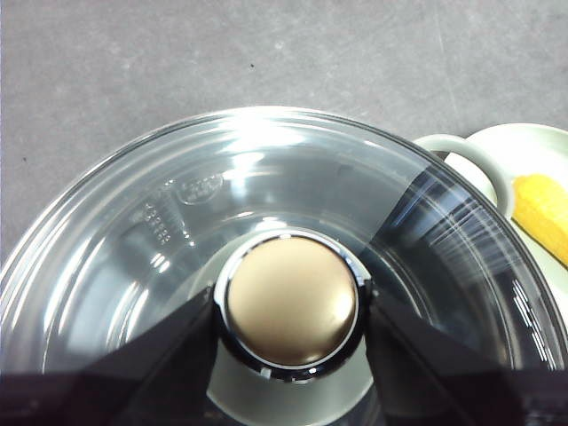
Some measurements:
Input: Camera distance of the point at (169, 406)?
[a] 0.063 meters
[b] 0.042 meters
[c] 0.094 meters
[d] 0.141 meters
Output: [c]
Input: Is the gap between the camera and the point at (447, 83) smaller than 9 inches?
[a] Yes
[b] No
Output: [b]
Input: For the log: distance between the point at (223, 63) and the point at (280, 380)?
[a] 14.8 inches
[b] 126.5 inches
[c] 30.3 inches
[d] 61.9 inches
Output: [a]
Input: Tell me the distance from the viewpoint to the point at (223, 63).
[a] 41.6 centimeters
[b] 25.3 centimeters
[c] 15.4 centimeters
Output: [a]
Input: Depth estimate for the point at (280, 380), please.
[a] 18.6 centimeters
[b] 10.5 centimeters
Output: [b]
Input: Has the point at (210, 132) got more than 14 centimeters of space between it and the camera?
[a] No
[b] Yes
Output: [b]
